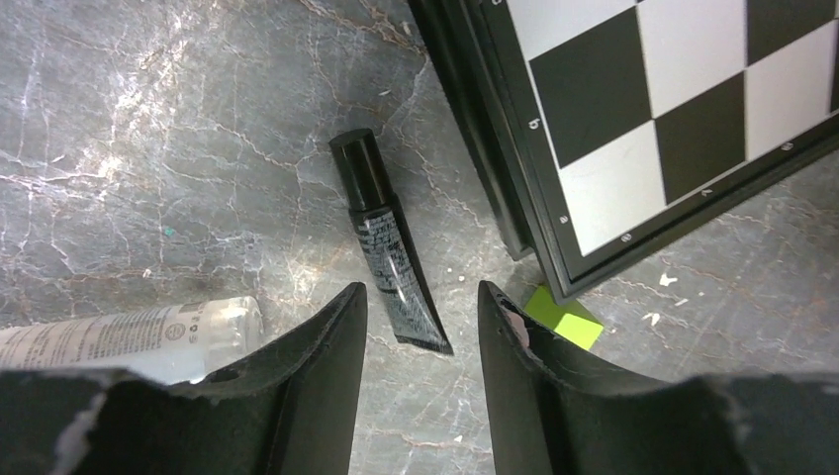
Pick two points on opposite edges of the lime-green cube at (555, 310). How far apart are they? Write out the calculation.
Physical size ≈ 3.3 cm
Edges: (532, 296), (597, 336)
Size in pixels = √((597 - 532)² + (336 - 296)²) = 76 px
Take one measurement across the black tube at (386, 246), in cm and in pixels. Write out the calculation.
Physical size ≈ 1.7 cm
Edges: (365, 255), (411, 238)
Size in pixels = √((411 - 365)² + (255 - 238)²) = 49 px
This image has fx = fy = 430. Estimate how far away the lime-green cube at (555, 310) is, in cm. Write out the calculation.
Depth = focal length × physical size / size in pixels = 430 × 3.3 / 76 = 18.7 cm
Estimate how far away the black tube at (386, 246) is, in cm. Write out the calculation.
Depth = focal length × physical size / size in pixels = 430 × 1.7 / 49 = 14.9 cm
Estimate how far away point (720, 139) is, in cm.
14.7
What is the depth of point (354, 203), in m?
0.144
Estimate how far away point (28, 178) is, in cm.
13.0
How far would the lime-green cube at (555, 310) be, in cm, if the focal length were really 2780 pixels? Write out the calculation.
Depth = focal length × physical size / size in pixels = 2780 × 3.3 / 76 = 120.7 cm
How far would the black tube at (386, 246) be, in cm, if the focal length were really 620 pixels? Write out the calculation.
Depth = focal length × physical size / size in pixels = 620 × 1.7 / 49 = 21.5 cm
